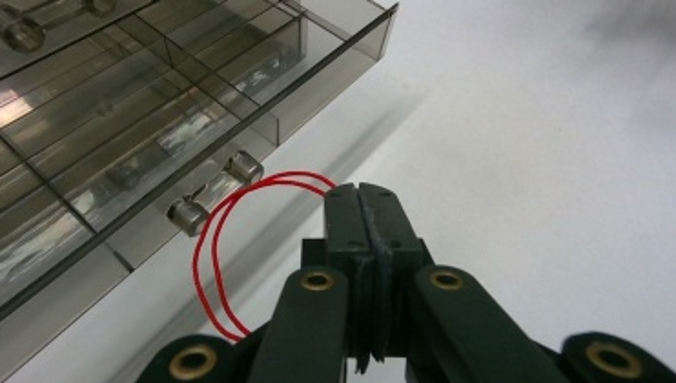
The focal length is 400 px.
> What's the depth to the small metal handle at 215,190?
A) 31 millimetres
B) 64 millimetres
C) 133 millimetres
C
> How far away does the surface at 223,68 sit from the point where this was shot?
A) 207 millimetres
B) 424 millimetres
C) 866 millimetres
A
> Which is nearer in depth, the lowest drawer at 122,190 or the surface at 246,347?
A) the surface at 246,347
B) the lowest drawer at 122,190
A
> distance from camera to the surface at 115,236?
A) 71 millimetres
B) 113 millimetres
B
